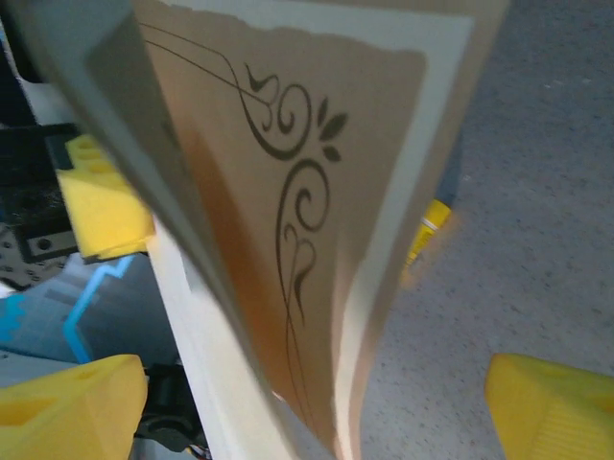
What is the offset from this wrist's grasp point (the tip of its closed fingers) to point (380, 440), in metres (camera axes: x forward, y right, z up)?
(0.255, 0.066, -0.159)

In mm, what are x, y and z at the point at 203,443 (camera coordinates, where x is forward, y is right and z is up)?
(461, -129, -259)

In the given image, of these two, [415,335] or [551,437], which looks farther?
[415,335]

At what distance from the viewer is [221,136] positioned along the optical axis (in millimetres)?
82

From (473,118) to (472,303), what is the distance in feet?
0.77

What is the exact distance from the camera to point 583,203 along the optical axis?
11.88 inches

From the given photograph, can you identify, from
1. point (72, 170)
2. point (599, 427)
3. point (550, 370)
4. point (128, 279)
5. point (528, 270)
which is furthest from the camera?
point (128, 279)

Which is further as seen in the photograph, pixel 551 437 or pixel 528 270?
pixel 528 270

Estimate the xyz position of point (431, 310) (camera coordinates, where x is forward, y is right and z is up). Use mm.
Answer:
(372, 122, -76)

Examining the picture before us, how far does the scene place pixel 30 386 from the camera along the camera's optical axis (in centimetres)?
7.4

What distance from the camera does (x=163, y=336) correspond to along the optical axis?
798 mm

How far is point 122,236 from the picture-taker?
5.40 inches

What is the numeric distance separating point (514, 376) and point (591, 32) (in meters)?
0.44

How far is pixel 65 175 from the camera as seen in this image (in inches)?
5.27

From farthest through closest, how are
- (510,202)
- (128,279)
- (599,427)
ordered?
(128,279), (510,202), (599,427)

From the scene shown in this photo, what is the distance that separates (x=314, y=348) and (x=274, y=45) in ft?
0.17

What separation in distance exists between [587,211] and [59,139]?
0.36 metres

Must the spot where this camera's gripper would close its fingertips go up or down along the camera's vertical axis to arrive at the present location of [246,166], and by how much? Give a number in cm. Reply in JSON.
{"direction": "up", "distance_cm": 4.8}

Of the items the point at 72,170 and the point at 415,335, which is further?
the point at 415,335

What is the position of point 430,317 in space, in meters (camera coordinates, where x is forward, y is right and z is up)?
(0.368, 0.120, -0.082)

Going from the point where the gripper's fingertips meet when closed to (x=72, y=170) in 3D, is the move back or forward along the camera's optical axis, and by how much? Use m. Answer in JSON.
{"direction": "forward", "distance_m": 0.043}

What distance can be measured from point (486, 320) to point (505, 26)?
39.1 centimetres

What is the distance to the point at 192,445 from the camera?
456 millimetres

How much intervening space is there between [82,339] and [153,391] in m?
0.37

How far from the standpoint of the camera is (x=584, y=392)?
70 millimetres

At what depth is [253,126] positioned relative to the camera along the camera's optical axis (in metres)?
0.07

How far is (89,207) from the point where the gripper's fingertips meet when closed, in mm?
101
